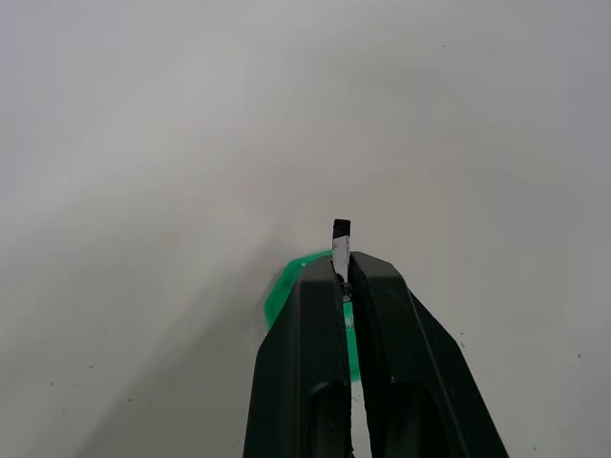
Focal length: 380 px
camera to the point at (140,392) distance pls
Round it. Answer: The point at (140,392) sits about 0.12m away.
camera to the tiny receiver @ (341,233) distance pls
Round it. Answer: The tiny receiver @ (341,233) sits about 0.10m away.
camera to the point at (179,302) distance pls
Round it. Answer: The point at (179,302) sits about 0.13m away.
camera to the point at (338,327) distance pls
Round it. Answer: The point at (338,327) sits about 0.07m away.
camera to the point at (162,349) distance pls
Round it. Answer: The point at (162,349) sits about 0.12m away.
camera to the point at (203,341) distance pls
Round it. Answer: The point at (203,341) sits about 0.12m away.
